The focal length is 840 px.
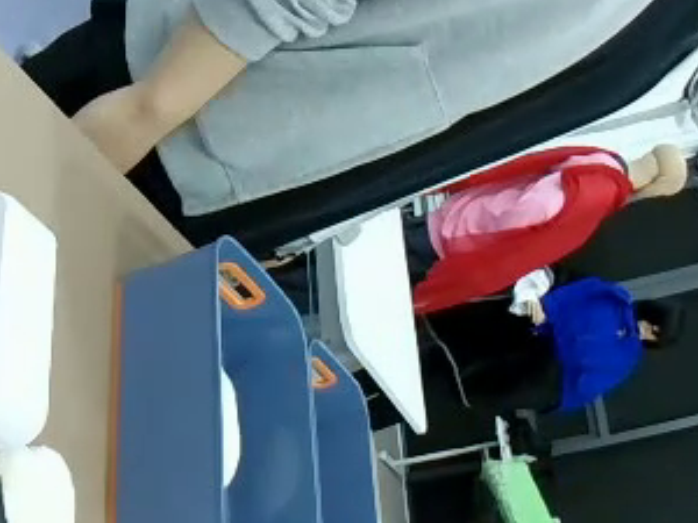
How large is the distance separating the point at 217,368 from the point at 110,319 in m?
0.111

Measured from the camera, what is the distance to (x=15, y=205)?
0.430 m

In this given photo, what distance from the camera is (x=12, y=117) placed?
561 mm

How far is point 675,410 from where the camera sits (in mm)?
4734

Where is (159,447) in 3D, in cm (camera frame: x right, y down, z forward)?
(-13.1, 13.1, 57.2)

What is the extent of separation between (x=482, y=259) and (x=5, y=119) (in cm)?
212.7

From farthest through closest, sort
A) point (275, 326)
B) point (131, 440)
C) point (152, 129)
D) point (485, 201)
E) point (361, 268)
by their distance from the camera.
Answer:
point (485, 201) > point (361, 268) > point (275, 326) > point (152, 129) > point (131, 440)

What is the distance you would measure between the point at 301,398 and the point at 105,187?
0.265 metres

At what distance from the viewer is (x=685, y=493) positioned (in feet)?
14.797

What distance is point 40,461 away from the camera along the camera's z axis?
17.72 inches

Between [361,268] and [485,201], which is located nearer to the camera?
[361,268]

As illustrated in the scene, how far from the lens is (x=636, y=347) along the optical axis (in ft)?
10.944

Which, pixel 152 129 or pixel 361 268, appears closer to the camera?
pixel 152 129

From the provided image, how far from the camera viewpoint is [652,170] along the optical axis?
2.531 meters

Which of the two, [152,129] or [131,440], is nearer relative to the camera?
[131,440]

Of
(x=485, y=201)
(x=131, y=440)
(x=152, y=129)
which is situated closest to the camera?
(x=131, y=440)

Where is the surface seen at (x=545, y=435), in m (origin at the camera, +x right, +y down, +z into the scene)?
(1.206, 1.048, 4.972)

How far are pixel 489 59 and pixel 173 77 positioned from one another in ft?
0.893

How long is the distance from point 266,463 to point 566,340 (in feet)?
8.903

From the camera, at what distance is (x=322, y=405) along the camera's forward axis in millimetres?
959

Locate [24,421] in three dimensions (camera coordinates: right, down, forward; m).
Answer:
(-0.163, 0.082, 0.399)

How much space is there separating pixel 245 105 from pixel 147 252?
160mm

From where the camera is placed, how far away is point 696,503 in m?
4.455
